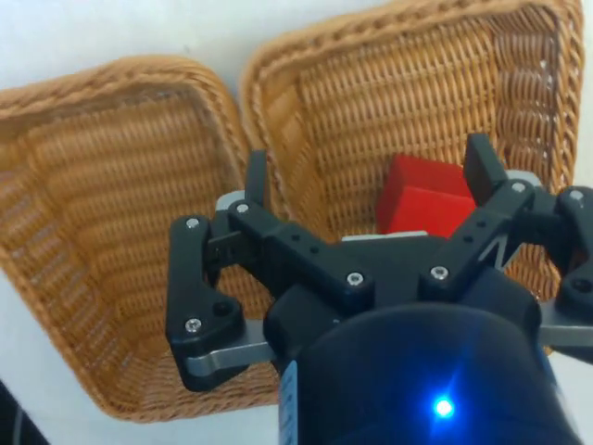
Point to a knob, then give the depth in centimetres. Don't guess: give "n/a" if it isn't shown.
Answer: n/a
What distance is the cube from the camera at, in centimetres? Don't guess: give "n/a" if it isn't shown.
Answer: ~35.8 cm
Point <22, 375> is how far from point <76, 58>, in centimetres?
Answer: ~33.9 cm
